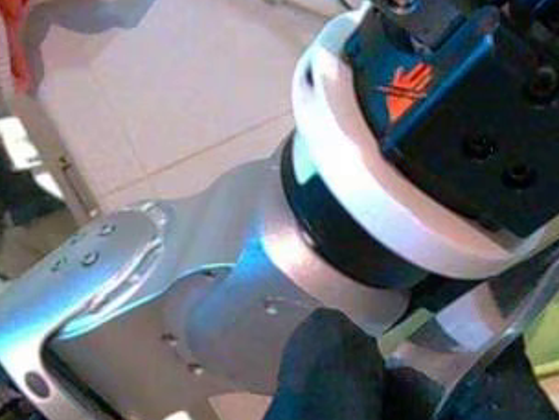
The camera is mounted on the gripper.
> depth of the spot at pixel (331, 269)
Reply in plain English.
The spot at pixel (331, 269) appears at a camera distance of 15.9 cm.
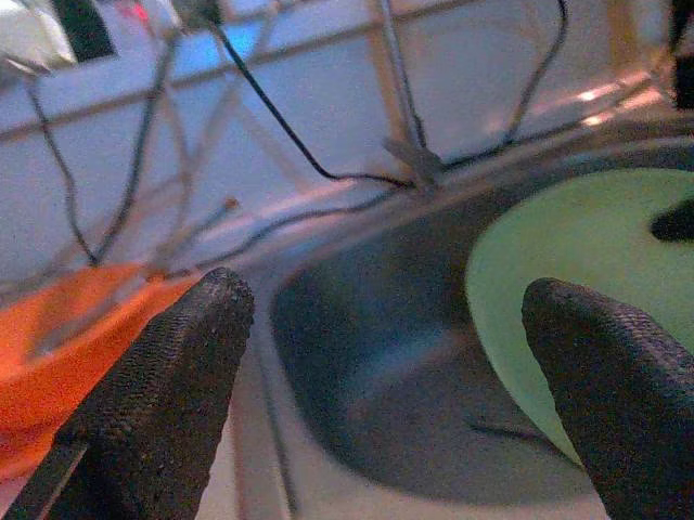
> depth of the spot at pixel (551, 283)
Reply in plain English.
The spot at pixel (551, 283) appears at a camera distance of 9.7 cm.
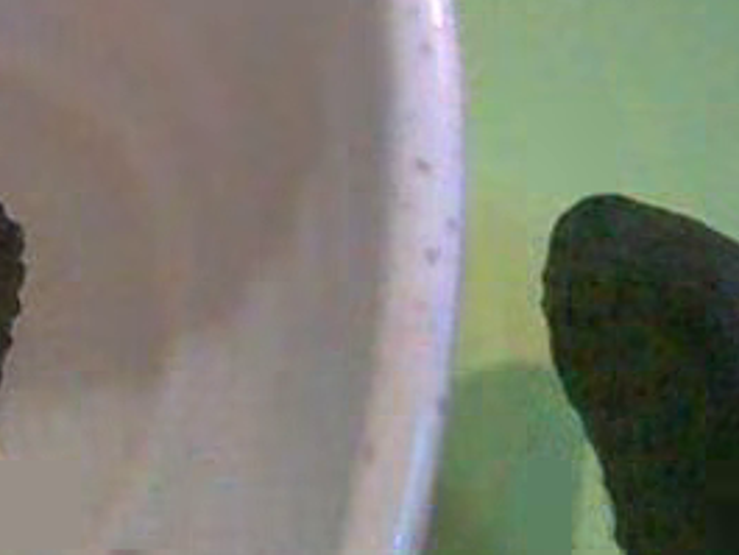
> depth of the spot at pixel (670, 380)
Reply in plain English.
The spot at pixel (670, 380) appears at a camera distance of 8.7 cm.
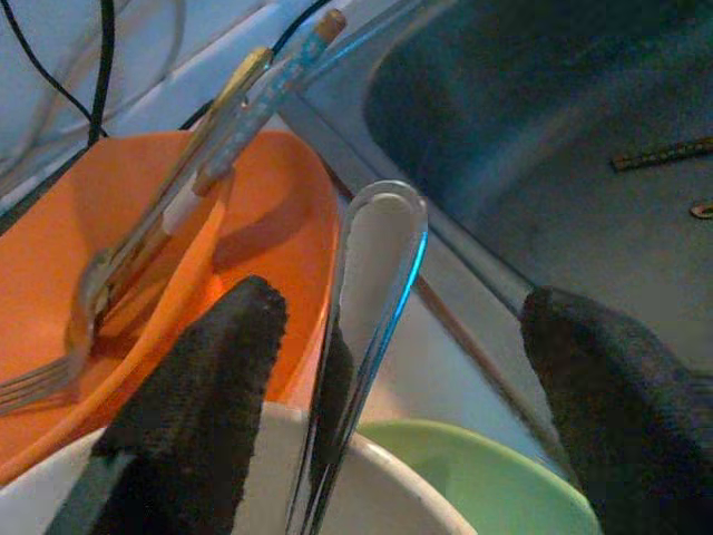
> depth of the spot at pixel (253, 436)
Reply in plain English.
The spot at pixel (253, 436) appears at a camera distance of 8.8 cm.
